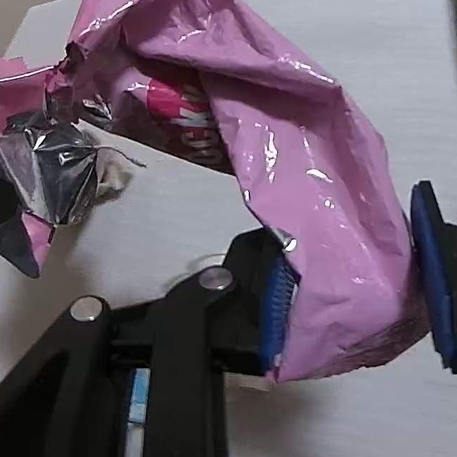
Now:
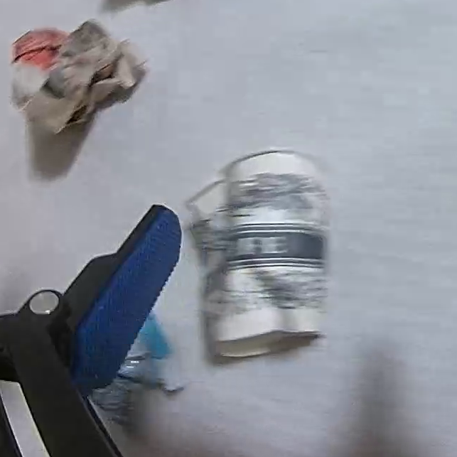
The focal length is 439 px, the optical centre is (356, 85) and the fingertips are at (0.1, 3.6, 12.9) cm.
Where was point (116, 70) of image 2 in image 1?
[107, 175]
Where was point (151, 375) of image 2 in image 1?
[141, 417]
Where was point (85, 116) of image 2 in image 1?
[81, 214]
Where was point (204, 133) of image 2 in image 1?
[179, 232]
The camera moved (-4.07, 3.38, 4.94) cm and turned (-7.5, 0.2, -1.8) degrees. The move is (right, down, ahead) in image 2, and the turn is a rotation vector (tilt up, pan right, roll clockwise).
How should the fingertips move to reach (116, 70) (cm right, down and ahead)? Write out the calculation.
In image 1: (107, 175)
Lens distortion: too large to triangulate
Depth by eye ~ 25.3 cm
Right of the camera ~ -15.5 cm
Down from the camera ~ -1.0 cm
From the fingertips = (right, down, depth) - fingertips = (-15.5, -1.0, 25.3) - (0.1, 3.6, 12.9) = (-15.6, -4.6, 12.4) cm
Between the fingers? no
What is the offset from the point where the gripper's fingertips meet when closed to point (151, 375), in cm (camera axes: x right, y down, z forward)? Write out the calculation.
In image 1: (141, 417)
Lens distortion: too large to triangulate
Depth by eye ~ 17.0 cm
Right of the camera ~ -10.5 cm
Down from the camera ~ 14.9 cm
From the fingertips = (right, down, depth) - fingertips = (-10.5, 14.9, 17.0) - (0.1, 3.6, 12.9) = (-10.6, 11.3, 4.1) cm
Between the fingers? no
